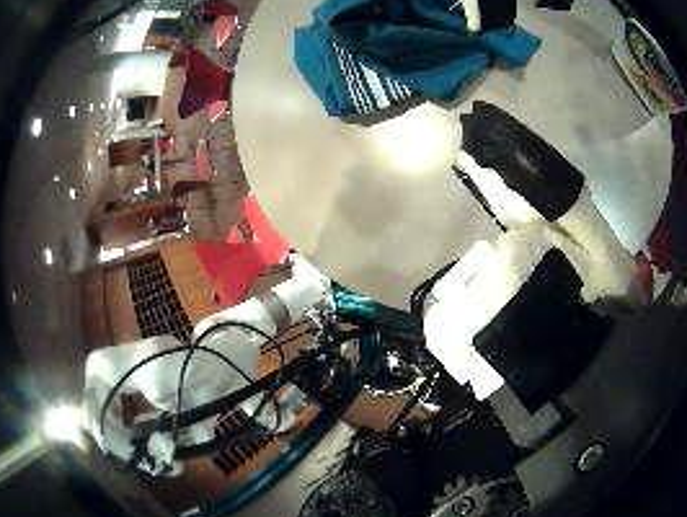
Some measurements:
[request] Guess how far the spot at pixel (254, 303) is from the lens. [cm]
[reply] 40.4 centimetres.
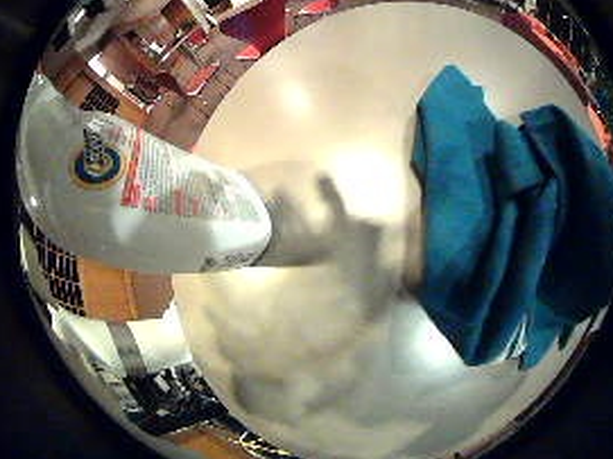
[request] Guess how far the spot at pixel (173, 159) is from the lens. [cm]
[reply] 8.2 centimetres.
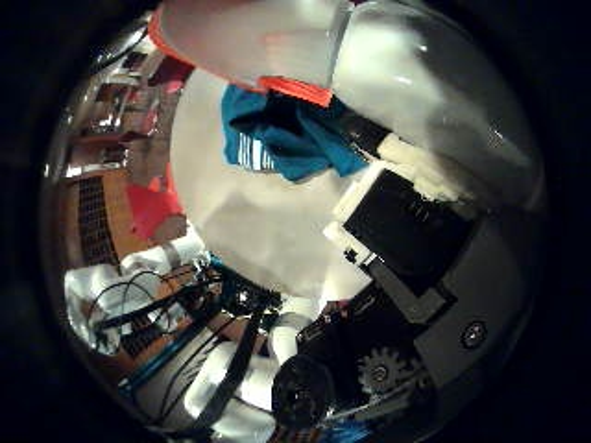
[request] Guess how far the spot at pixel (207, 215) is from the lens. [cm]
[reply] 37.2 centimetres.
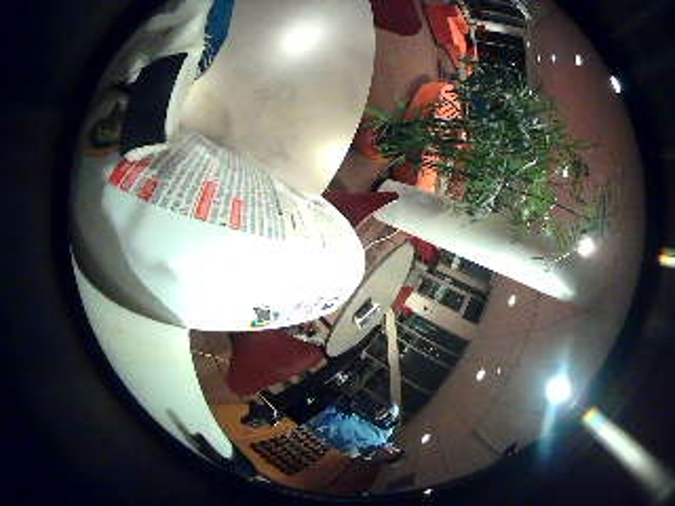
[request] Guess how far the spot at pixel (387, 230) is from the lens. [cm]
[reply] 253.9 centimetres.
